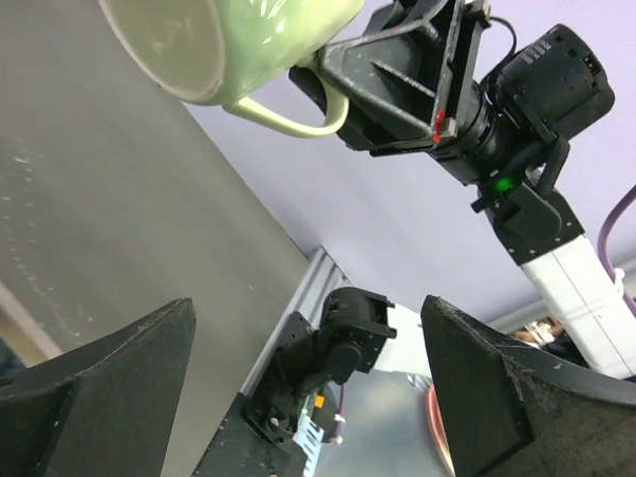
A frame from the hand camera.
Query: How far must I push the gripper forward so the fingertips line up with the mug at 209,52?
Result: 72 mm
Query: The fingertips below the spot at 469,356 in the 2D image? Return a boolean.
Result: false
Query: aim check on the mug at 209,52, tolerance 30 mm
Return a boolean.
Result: false
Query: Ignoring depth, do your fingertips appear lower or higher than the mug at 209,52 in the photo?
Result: lower
